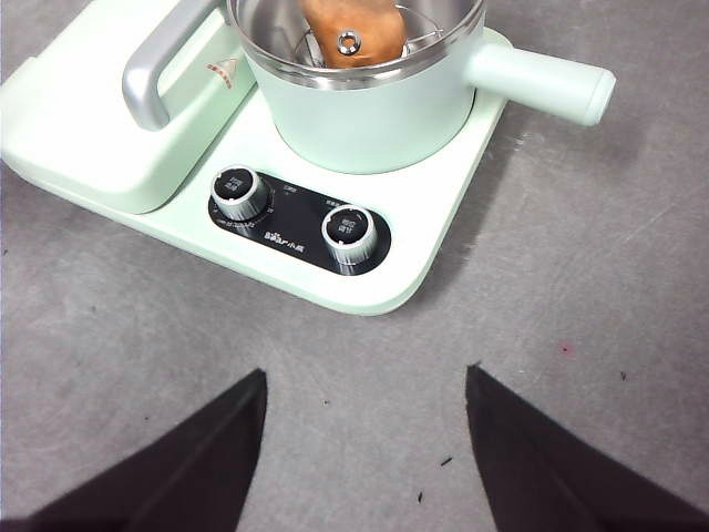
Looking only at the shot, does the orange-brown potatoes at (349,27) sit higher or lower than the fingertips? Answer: Higher.
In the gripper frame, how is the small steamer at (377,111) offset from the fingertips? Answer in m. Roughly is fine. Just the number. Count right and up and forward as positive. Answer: (0.01, 0.05, 0.20)
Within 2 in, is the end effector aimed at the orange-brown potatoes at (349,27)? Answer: No.
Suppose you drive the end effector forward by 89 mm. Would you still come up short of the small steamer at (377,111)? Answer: Yes.
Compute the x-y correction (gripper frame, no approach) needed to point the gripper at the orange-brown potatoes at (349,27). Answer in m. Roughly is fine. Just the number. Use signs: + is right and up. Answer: (-0.01, 0.10)
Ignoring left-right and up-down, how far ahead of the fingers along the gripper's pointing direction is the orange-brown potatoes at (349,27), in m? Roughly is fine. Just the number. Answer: 0.23
